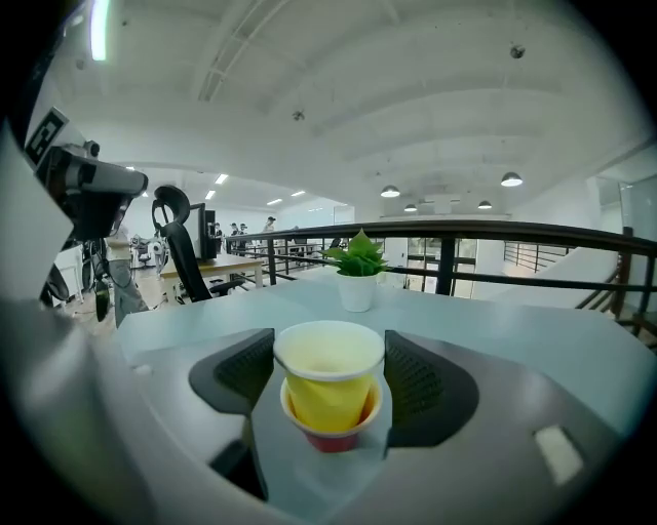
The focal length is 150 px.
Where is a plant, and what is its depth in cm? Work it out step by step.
Location: (361, 259)
Edges: (339, 268), (380, 245)
Apparent size = √((380 - 339)² + (268 - 245)²) = 47 px
Real size ≈ 12.0 cm
Depth = focal length × real size / apparent size = 150 × 12.0 / 47 = 38.3 cm
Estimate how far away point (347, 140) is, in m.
3.616
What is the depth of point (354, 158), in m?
4.438
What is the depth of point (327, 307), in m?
0.431
